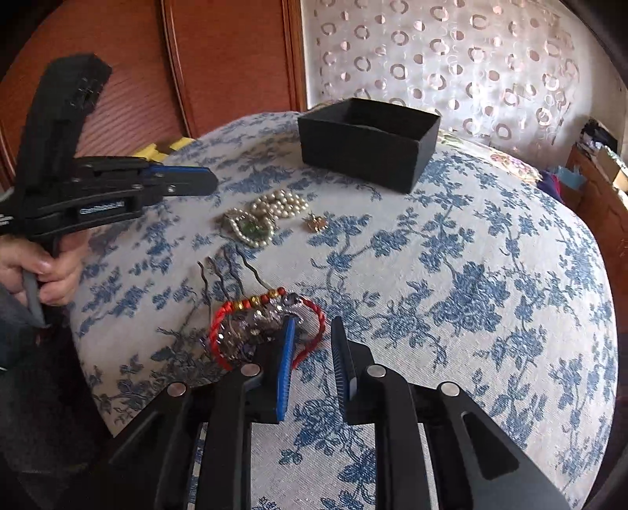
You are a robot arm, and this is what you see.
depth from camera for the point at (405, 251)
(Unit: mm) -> about 168 millimeters
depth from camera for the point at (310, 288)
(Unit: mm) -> about 154 millimeters
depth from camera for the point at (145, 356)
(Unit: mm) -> about 125 millimeters
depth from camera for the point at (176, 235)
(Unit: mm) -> about 199 millimeters
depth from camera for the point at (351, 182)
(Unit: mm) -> about 228 millimeters
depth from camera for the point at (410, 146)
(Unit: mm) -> about 173 millimeters
